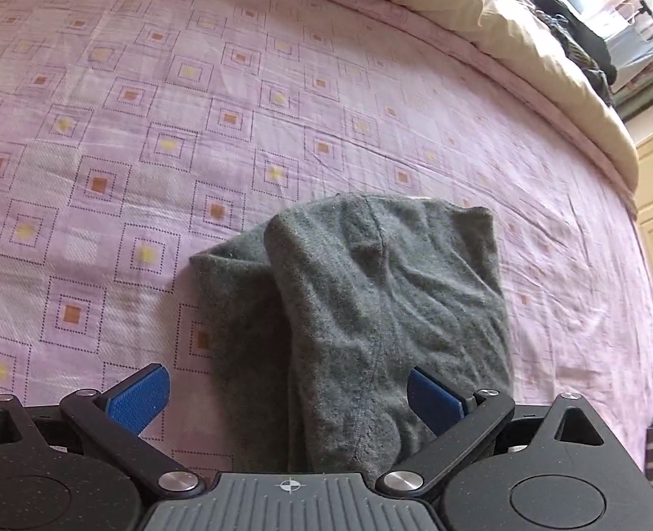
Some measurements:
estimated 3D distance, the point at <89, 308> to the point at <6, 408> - 132 millimeters
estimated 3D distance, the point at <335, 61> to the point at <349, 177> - 158 millimeters
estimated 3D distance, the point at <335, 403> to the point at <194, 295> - 103 millimeters
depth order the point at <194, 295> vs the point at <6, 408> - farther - the point at <194, 295>
